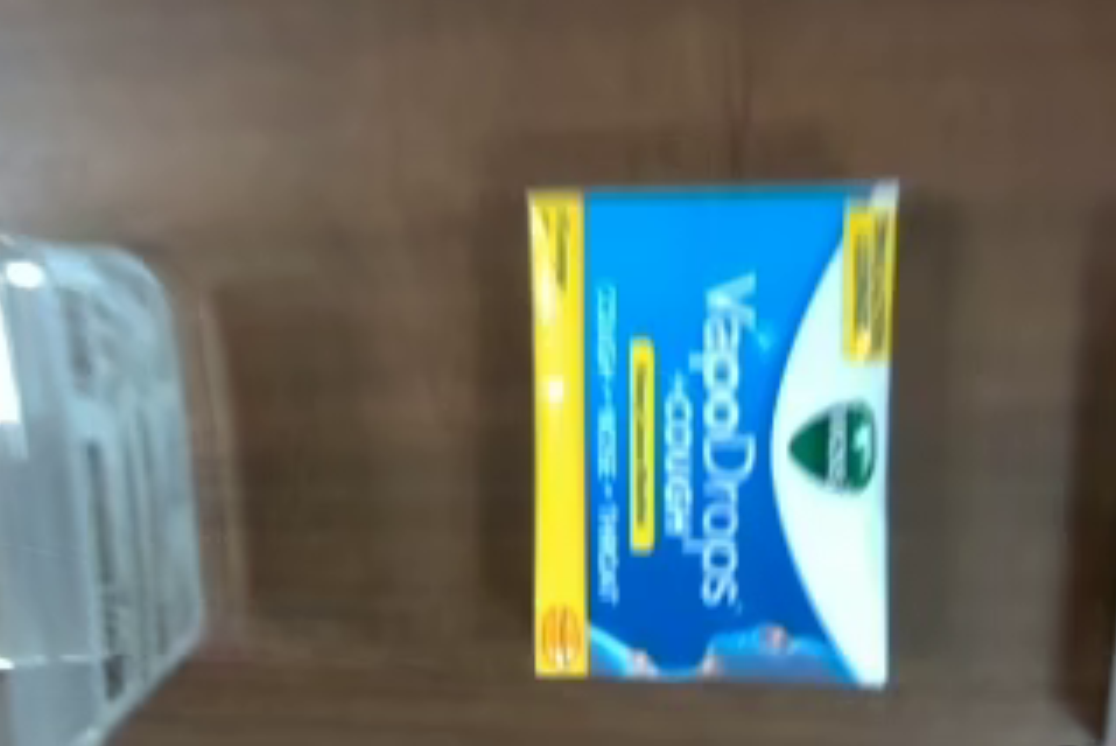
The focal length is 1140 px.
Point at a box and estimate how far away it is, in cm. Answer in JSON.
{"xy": [711, 288], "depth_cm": 24.8}
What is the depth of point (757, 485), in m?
0.251
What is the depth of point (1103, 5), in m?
0.260
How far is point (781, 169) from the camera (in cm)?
27.2
